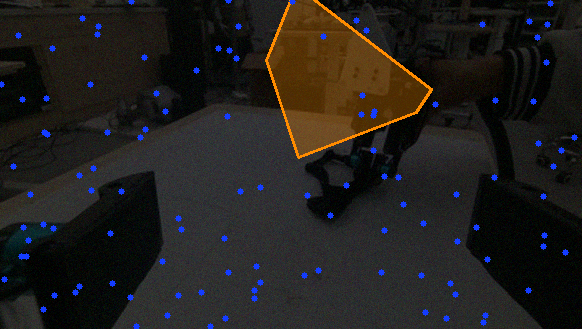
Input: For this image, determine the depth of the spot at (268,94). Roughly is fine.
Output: 8 ft
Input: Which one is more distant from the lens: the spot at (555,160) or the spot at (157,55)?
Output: The spot at (157,55)
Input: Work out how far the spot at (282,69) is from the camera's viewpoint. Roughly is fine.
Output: 8 ft
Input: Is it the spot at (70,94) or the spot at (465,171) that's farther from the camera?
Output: The spot at (70,94)
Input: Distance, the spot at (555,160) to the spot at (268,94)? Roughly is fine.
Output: 7 ft
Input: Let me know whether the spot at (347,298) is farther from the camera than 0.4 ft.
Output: Yes
